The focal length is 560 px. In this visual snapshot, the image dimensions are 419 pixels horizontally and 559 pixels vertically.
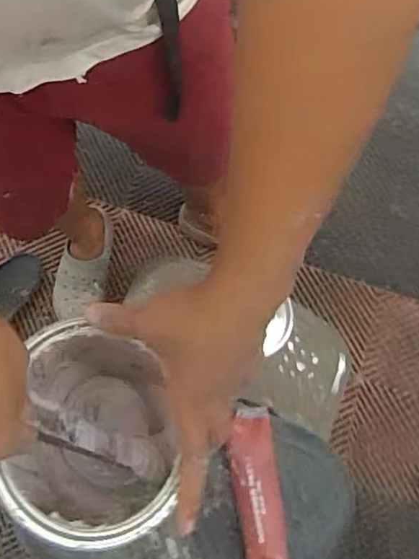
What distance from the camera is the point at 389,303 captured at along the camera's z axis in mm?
1311

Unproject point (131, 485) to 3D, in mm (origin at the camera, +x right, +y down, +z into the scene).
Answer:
(-84, 206, 601)

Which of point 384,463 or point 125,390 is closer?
point 125,390

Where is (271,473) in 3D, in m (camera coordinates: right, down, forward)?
(0.057, 0.190, 0.611)

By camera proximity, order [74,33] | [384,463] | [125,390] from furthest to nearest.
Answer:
[384,463] > [125,390] > [74,33]

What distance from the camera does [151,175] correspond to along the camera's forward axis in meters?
1.319

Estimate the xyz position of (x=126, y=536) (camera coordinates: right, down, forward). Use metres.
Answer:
(-0.062, 0.180, 0.425)

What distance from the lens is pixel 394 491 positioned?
1214 mm

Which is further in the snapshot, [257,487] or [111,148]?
[111,148]

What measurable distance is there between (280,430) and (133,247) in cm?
72.1

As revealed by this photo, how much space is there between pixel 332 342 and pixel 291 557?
415 millimetres

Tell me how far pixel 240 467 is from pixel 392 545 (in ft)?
2.357

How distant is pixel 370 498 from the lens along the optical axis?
1.201m

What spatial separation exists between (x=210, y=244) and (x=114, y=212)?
0.252m

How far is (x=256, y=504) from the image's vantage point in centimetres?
60.3

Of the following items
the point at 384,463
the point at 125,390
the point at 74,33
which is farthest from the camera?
the point at 384,463

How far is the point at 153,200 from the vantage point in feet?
4.289

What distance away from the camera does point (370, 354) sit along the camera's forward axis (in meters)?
1.282

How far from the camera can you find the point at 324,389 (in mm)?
951

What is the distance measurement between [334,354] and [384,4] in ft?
2.500

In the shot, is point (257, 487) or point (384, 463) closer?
point (257, 487)

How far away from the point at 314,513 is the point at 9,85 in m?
0.521

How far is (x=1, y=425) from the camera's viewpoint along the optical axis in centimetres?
32.8
